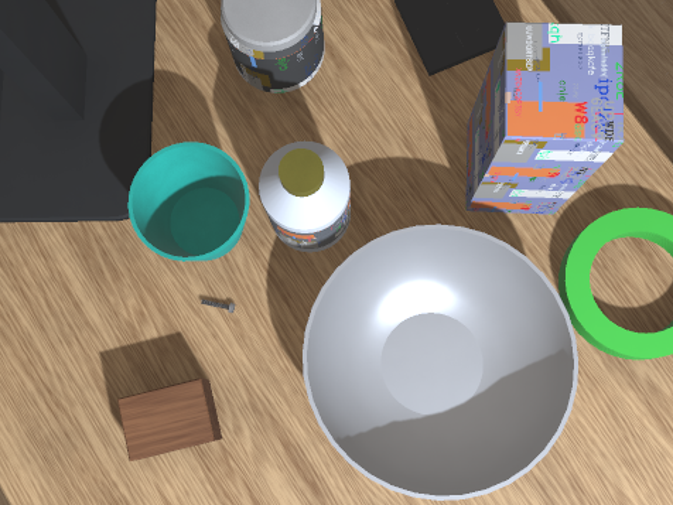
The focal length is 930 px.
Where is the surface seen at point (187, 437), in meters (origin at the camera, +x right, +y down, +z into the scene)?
(-0.107, 0.132, 0.661)

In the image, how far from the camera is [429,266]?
0.698 metres

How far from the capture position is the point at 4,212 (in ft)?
2.382

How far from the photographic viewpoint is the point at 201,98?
75.0cm

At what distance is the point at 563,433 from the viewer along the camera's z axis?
2.291ft

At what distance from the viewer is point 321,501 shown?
0.693 m

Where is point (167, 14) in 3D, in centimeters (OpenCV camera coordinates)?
(-14.2, -19.9, 76.3)

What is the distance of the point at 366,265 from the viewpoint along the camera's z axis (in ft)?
2.227

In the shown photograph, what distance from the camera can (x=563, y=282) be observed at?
0.700 metres

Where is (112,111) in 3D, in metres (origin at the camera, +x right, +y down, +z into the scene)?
(-0.182, -0.115, 0.739)

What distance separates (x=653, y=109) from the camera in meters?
1.552

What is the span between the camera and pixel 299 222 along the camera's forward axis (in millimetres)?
633
